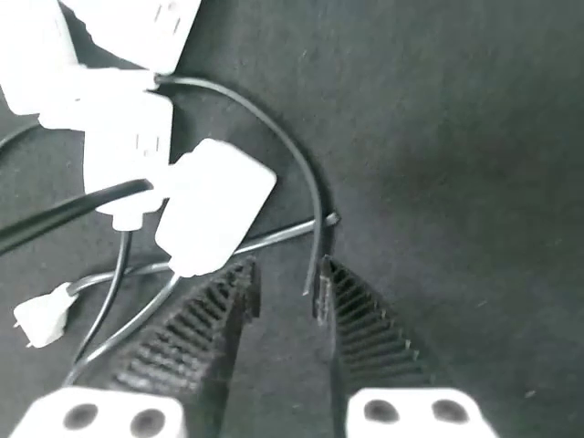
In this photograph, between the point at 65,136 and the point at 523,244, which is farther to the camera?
the point at 65,136

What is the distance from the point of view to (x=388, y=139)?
0.159 meters

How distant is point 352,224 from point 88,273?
0.440ft

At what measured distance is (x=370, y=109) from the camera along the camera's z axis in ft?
0.522

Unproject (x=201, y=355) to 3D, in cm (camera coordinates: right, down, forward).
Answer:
(-1.9, 3.1, 9.1)

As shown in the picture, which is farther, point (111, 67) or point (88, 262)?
point (88, 262)

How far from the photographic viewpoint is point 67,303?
20.5cm

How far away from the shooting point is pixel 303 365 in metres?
0.185

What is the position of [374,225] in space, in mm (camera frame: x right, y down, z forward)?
(35, 5, 166)

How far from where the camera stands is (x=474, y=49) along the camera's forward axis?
0.481 ft

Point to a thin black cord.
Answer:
[311, 187]

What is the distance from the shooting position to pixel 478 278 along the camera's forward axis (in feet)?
0.522

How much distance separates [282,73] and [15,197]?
152 mm

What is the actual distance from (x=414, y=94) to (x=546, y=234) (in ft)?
0.228

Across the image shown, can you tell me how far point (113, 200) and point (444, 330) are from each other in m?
0.142

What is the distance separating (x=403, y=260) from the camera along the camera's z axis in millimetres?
165

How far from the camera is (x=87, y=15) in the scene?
0.162 m

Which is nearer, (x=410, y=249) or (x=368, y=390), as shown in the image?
(x=368, y=390)
